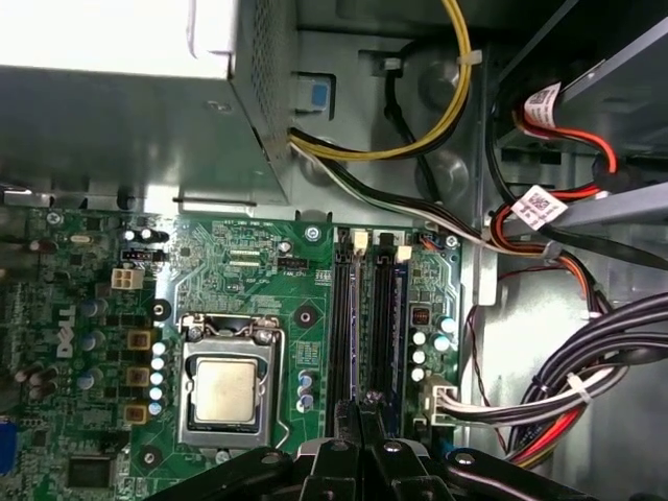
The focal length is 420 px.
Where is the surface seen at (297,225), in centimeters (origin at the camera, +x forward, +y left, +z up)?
(21.6, 1.8, 1.6)

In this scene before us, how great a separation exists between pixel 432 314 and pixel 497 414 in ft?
0.191

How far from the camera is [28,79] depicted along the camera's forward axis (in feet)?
0.257

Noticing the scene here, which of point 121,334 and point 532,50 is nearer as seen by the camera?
point 532,50

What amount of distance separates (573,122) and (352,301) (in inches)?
5.11

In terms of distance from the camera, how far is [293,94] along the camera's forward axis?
0.208m

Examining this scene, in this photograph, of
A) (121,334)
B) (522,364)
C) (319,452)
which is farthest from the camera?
(522,364)

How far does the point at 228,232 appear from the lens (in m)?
0.214

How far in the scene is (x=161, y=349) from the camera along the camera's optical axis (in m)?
0.203

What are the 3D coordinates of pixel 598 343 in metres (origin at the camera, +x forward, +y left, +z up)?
(0.162, -0.106, -0.035)

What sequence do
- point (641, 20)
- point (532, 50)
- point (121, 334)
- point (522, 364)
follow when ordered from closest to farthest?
point (641, 20) → point (532, 50) → point (121, 334) → point (522, 364)

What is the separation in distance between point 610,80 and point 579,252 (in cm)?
8.5

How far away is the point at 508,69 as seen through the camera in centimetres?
21.5

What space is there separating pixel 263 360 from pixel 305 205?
85 millimetres

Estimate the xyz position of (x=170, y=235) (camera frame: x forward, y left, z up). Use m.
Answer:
(0.213, 0.084, 0.011)

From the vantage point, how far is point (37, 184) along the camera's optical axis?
195 mm

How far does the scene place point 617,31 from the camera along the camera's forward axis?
13.6 centimetres

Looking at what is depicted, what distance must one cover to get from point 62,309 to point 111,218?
0.053 m

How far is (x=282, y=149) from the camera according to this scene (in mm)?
170

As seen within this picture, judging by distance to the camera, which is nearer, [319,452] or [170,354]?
[319,452]

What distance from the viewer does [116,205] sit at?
0.219 m

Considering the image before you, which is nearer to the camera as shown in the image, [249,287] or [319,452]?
[319,452]

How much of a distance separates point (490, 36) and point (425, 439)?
214 mm
